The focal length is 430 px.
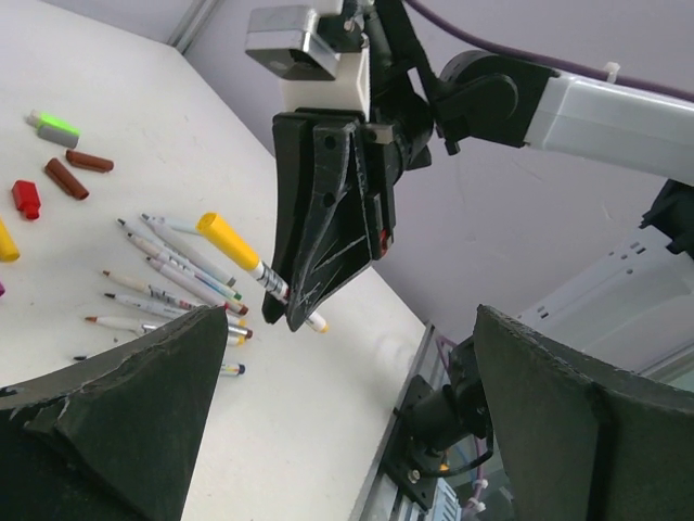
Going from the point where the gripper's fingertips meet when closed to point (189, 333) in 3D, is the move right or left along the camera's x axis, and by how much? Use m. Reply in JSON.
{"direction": "left", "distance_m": 0.044}

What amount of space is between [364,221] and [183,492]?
0.189 m

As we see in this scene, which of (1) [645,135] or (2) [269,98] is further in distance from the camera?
(2) [269,98]

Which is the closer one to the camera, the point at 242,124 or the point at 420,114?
the point at 420,114

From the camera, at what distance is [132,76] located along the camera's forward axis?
23.55 inches

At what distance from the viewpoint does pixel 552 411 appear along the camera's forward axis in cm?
9.0

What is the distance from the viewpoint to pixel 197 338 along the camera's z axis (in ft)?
0.407

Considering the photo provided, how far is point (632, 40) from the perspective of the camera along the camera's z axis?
59.2 centimetres

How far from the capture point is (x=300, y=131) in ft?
0.812

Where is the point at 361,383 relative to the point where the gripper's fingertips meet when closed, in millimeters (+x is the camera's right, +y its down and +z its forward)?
(17, 123, 355)

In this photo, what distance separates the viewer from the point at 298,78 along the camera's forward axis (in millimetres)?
247

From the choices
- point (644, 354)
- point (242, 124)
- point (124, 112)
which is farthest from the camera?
point (242, 124)

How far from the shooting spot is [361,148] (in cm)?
25.0

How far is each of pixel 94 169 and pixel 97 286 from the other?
0.146 metres

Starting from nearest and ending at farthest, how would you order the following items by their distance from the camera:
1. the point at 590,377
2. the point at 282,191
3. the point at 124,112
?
the point at 590,377 < the point at 282,191 < the point at 124,112

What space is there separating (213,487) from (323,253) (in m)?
0.180

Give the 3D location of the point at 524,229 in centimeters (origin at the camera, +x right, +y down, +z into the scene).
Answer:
(29.7, -5.9, 71.3)

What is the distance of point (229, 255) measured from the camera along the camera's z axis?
0.206 m

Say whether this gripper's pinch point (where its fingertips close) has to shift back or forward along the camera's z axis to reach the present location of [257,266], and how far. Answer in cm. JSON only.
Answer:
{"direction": "forward", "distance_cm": 7.3}

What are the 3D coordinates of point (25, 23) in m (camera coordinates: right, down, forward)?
(-0.381, -0.285, 0.498)

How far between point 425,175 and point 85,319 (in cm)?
58.1

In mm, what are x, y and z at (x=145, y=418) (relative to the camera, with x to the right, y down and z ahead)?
(-45, 34, 93)

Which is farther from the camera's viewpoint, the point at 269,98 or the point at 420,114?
the point at 269,98

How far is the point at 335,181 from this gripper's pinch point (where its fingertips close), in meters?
0.116

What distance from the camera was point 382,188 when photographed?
0.898ft

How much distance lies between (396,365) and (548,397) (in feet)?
1.692

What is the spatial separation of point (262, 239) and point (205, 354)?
0.438 meters
